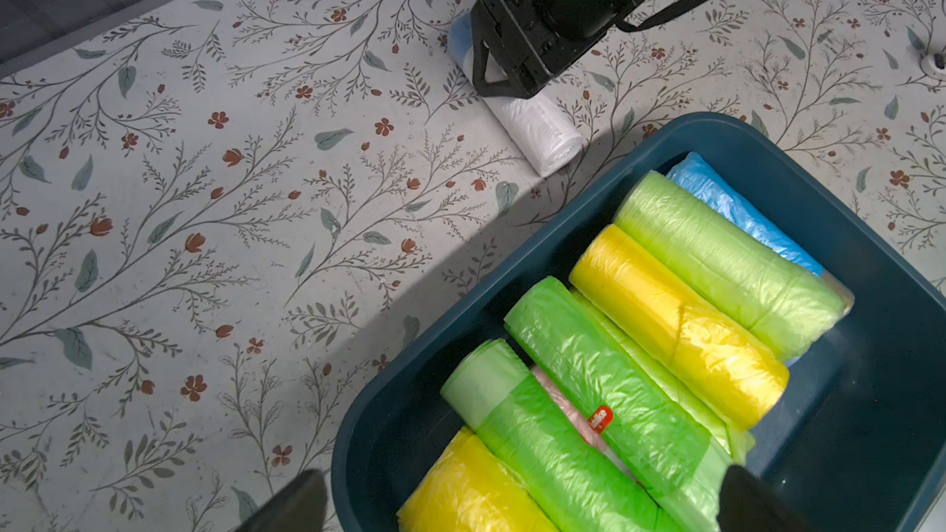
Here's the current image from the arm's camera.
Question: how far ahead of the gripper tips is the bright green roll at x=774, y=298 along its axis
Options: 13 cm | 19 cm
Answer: 13 cm

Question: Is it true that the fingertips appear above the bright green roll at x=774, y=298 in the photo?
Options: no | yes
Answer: no

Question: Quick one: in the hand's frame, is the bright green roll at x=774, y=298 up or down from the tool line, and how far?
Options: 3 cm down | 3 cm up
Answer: 3 cm down

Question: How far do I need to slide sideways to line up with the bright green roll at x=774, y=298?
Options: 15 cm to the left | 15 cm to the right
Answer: 15 cm to the right

